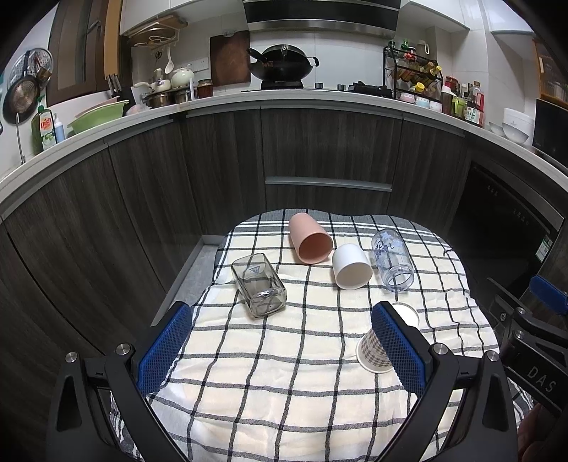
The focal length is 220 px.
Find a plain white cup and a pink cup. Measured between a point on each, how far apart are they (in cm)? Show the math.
Plain white cup: at (351, 267), depth: about 35.0 cm
Pink cup: at (310, 247), depth: about 45.2 cm
Difference in the image plane: about 6.4 cm
Depth difference = 45.2 - 35.0 = 10.2 cm
Straight-line distance = sqrt(difference in the image plane^2 + depth difference^2) = sqrt(6.4^2 + 10.2^2) = 12.0 cm
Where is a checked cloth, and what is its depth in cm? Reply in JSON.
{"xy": [277, 387], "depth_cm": 24.3}
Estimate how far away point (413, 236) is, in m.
0.503
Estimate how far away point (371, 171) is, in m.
0.868
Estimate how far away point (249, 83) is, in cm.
112.1
